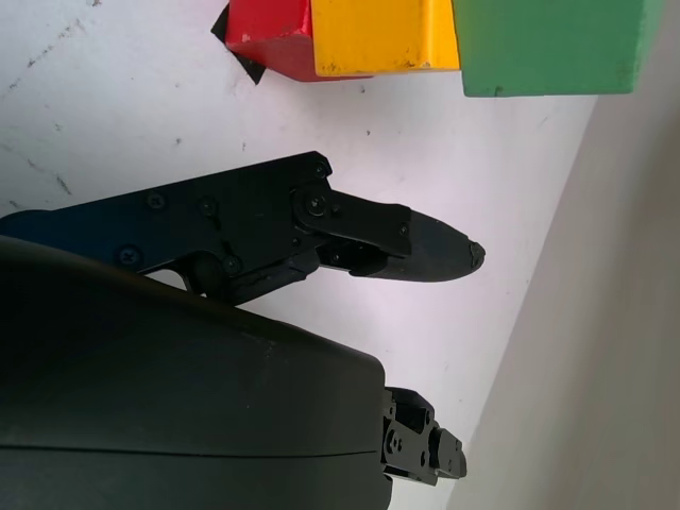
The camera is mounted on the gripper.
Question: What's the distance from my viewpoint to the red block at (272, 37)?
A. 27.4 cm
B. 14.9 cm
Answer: B. 14.9 cm

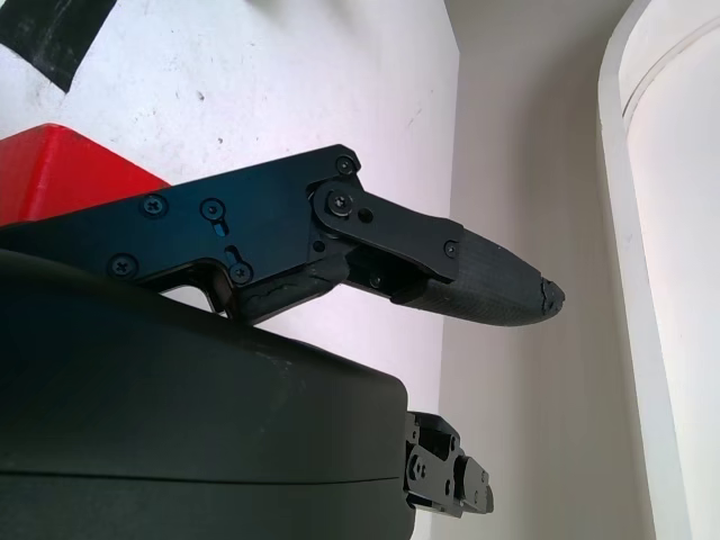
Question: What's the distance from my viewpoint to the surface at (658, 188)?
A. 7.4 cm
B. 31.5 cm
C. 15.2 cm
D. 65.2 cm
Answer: D. 65.2 cm

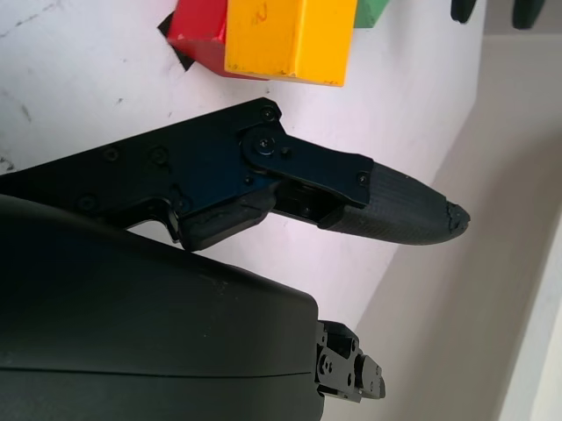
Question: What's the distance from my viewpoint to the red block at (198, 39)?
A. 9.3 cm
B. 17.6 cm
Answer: B. 17.6 cm

